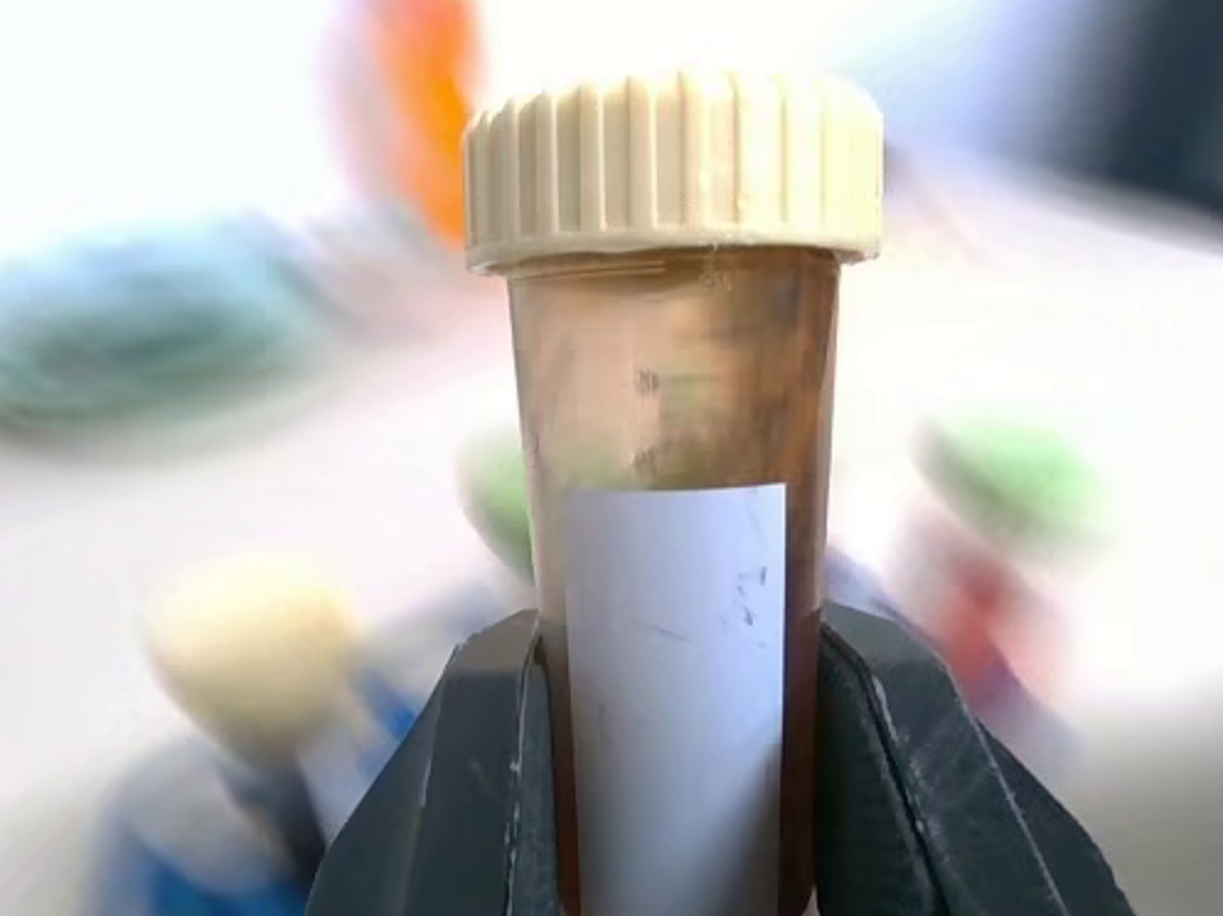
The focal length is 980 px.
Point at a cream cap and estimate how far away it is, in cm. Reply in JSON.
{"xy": [692, 158], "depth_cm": 6.5}
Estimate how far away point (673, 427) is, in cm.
7.2
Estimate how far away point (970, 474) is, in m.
0.21
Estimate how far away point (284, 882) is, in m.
0.23
